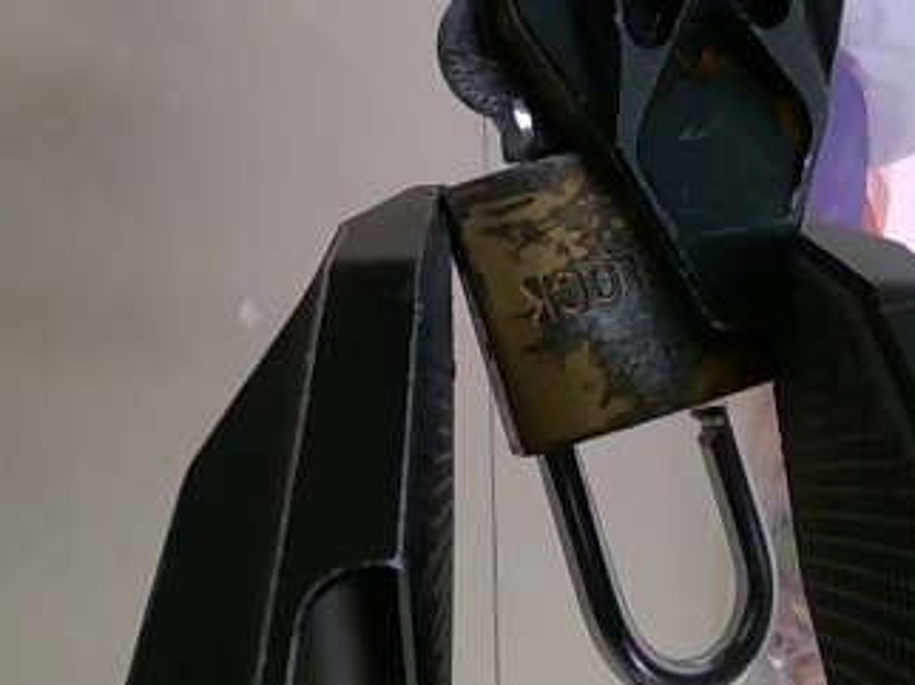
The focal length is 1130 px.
Can you estimate how wide the padlock near [595, 345] actually is? Reply in plain English.
Answer:
Around 0.8 inches across.
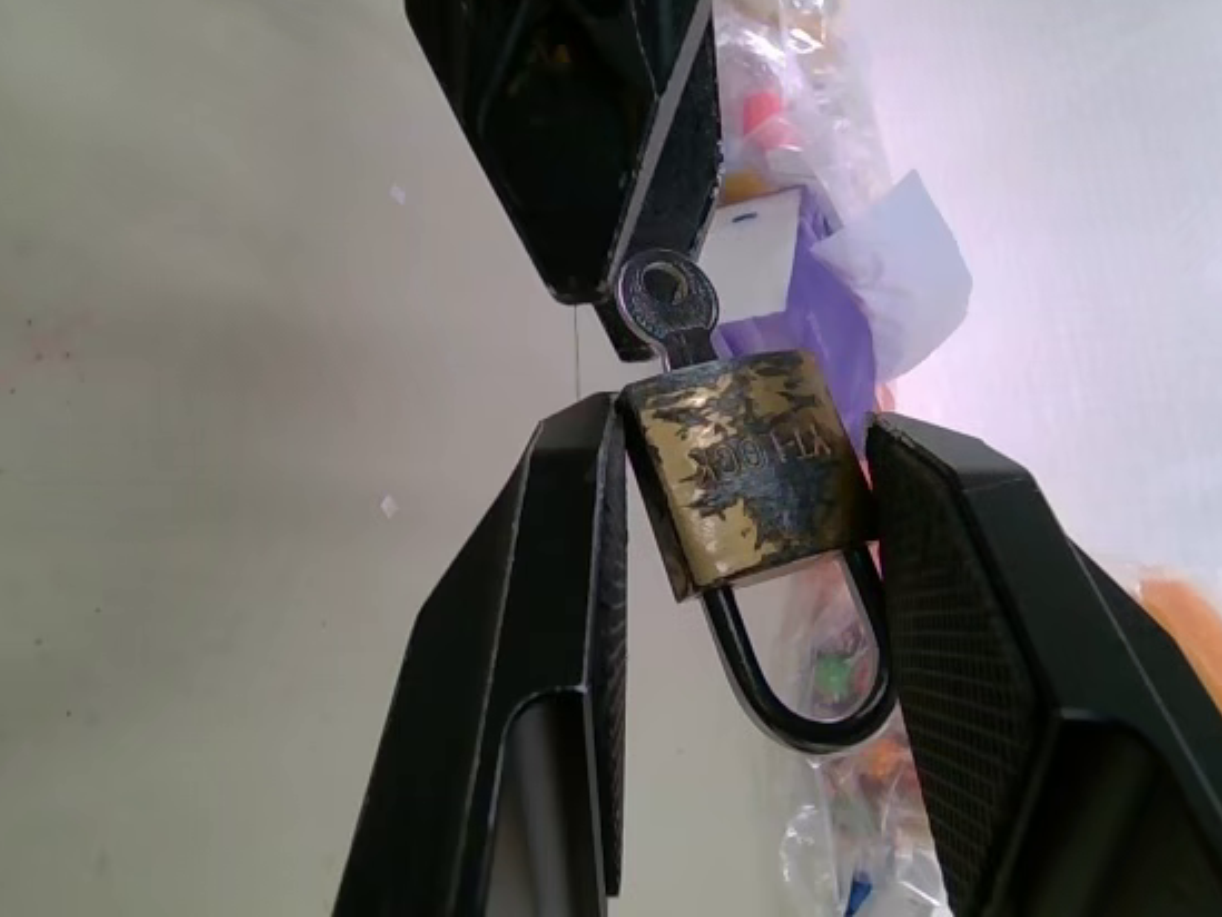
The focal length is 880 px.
Can you estimate how wide the dull silvery metal key near [742, 450] actually is? Reply in plain English.
Answer:
Around 0.9 inches across.
